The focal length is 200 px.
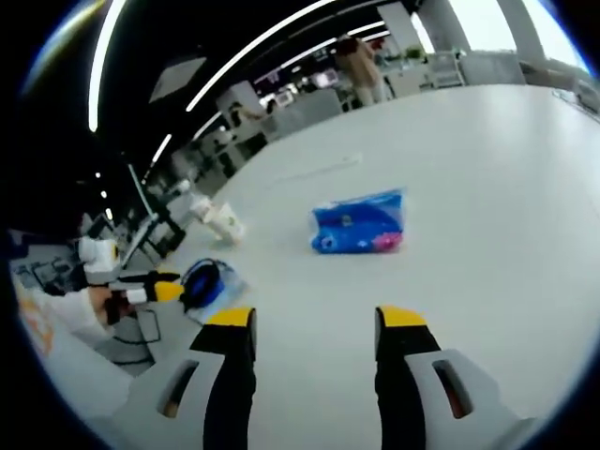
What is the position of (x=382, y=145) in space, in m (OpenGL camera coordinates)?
(0.171, 0.176, -0.431)

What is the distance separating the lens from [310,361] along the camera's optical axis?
163mm

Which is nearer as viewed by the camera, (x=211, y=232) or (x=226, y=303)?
(x=226, y=303)

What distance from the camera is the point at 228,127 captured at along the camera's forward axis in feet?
13.639

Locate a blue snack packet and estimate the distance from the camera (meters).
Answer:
(359, 225), 0.263 meters

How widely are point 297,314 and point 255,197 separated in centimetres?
42.2

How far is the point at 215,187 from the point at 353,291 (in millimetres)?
4887

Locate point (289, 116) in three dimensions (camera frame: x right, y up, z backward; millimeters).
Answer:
(-133, 646, -1129)

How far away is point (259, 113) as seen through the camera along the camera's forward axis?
3044 mm

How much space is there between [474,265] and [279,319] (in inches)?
9.07

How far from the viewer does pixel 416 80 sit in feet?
6.707

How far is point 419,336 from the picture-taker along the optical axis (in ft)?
0.205

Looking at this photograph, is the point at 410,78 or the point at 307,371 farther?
the point at 410,78

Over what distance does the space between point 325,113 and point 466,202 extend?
1.015 metres

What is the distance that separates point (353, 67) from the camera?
190.3cm

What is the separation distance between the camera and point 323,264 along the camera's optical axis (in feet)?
0.842

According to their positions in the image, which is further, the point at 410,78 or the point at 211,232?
the point at 410,78

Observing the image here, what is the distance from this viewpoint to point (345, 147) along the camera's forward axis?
526 millimetres
